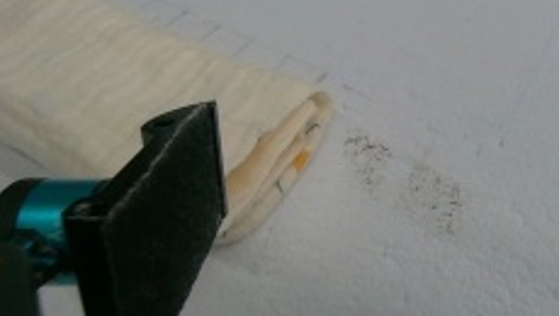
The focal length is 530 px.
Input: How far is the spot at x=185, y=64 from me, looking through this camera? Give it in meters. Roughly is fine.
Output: 0.20 m.
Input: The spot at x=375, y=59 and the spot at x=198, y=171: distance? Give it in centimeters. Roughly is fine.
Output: 15 cm.
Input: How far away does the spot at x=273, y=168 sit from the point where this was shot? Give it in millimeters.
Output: 184 mm.
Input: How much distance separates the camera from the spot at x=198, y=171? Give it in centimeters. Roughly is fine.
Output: 10 cm.
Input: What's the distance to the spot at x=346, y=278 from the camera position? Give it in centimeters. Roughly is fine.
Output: 16 cm.
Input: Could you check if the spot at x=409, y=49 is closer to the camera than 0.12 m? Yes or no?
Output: No.
